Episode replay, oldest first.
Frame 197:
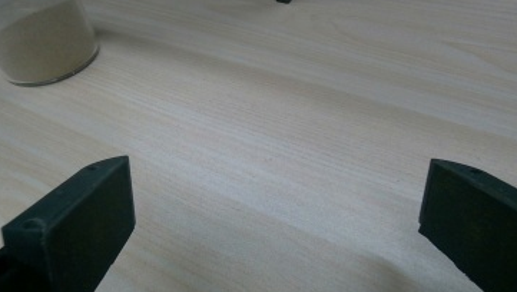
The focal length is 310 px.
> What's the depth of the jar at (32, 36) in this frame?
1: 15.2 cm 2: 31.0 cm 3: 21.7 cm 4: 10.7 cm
3
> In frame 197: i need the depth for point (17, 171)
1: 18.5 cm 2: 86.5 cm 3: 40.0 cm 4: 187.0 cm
1
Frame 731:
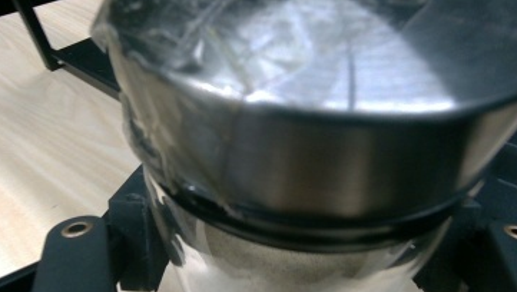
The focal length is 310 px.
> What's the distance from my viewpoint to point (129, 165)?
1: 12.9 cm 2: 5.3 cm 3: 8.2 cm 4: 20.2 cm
4
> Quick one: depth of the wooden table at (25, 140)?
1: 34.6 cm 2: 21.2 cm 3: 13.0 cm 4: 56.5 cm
2
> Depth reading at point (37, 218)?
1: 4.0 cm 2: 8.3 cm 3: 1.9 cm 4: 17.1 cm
4
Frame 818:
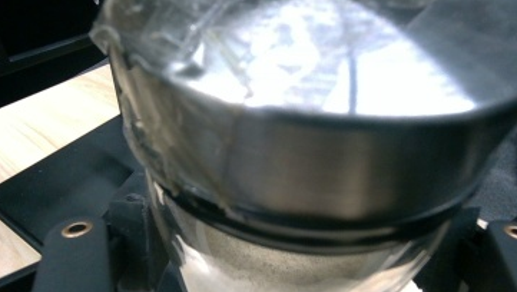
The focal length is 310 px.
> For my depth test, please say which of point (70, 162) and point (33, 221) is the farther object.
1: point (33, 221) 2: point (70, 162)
2
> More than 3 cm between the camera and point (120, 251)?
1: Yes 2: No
1
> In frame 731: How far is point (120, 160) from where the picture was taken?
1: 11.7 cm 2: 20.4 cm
2
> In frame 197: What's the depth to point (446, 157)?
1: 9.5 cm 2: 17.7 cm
2
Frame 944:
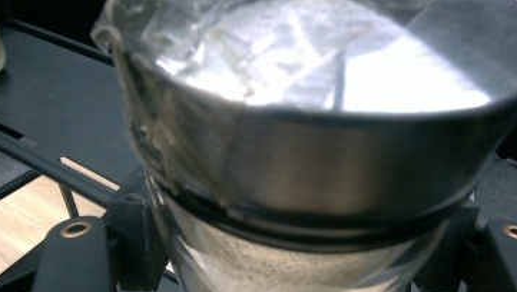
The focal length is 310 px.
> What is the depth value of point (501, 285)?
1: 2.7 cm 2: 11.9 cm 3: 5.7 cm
3
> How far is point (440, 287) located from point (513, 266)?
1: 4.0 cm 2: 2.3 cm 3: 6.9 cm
2
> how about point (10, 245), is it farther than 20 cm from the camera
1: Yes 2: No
1
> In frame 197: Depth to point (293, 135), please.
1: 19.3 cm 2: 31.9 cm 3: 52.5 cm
1
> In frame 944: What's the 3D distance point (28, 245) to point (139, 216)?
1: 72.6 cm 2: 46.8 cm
2
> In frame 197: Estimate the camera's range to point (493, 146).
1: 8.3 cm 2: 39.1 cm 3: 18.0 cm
3
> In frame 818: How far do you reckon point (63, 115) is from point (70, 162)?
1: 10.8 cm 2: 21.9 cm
1
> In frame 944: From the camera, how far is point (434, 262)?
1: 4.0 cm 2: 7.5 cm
2
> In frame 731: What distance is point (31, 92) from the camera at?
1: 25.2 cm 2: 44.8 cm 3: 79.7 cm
1
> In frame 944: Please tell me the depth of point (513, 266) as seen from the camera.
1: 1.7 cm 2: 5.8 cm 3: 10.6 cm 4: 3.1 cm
2
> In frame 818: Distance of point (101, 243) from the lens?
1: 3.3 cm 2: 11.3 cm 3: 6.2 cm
3
